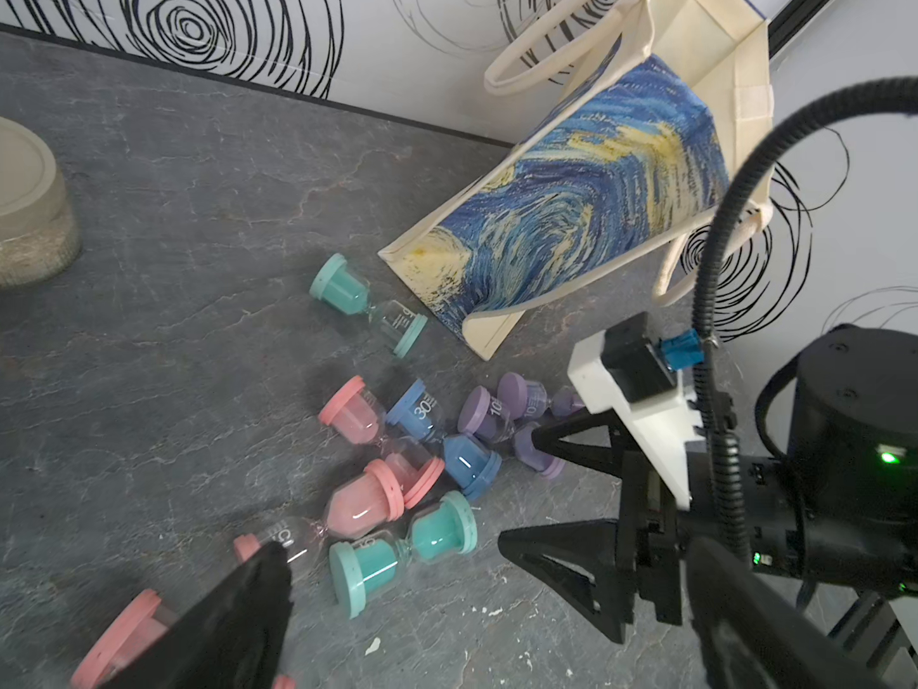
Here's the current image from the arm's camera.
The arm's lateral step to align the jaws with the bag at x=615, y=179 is 4.0 in right.
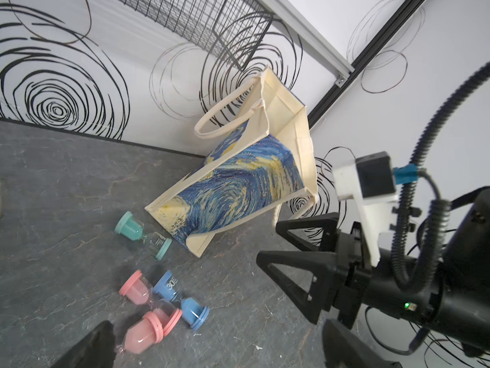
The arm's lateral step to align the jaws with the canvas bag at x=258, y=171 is 2.9 in right.
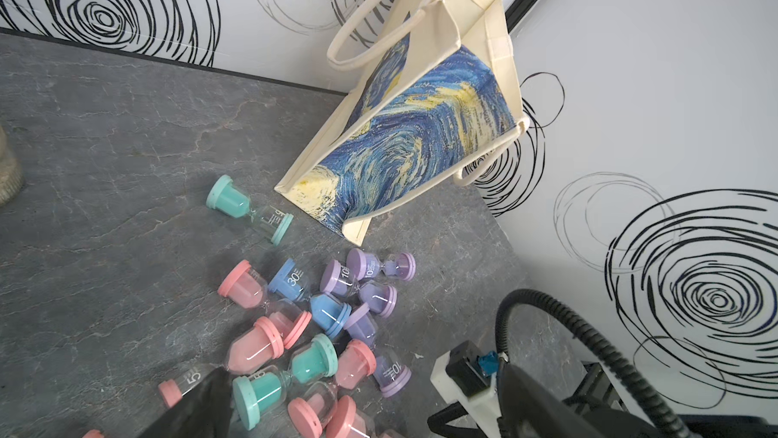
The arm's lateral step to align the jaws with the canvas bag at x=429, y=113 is 3.0 in right.
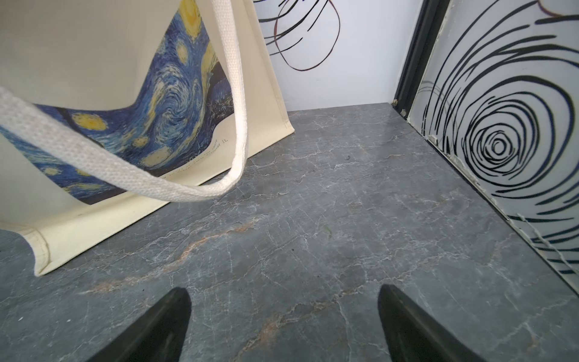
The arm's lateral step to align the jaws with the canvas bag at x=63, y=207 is 9.2 in left.
